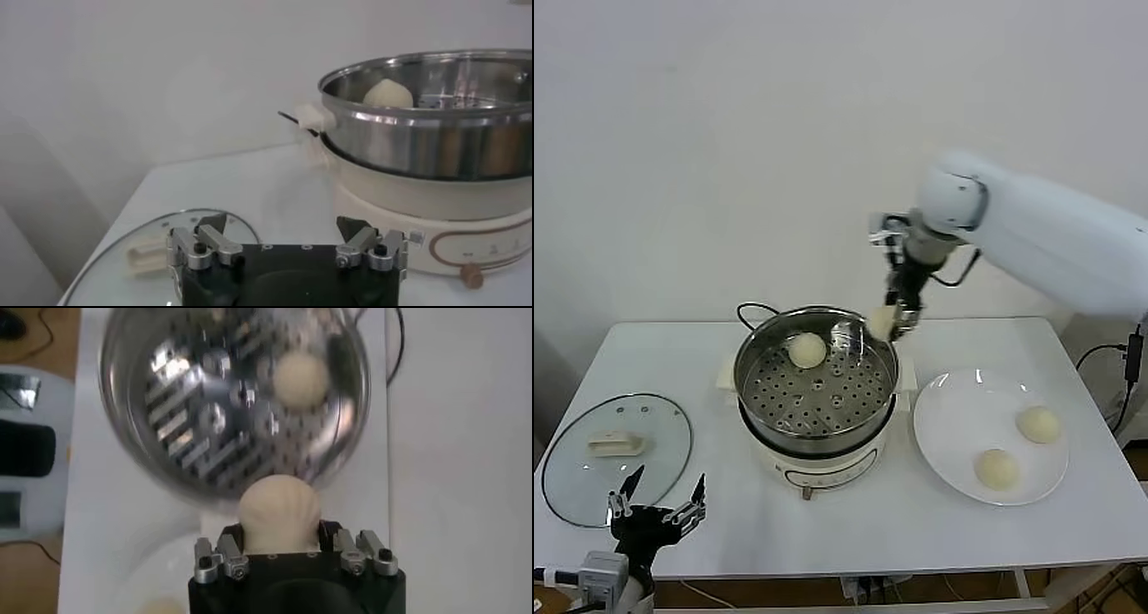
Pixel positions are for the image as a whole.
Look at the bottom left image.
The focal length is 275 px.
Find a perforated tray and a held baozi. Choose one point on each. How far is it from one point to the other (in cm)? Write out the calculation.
Perforated tray: at (208, 424), depth: about 35.9 cm
Held baozi: at (279, 513), depth: about 22.0 cm
Offset across the image: about 12.7 cm
Depth offset = 35.9 - 22.0 = 13.9 cm
Distance = sqrt(offset across the image^2 + depth offset^2) = sqrt(12.7^2 + 13.9^2) = 18.8 cm
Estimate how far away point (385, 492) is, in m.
0.570
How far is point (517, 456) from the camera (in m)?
0.634
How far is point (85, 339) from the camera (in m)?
0.477
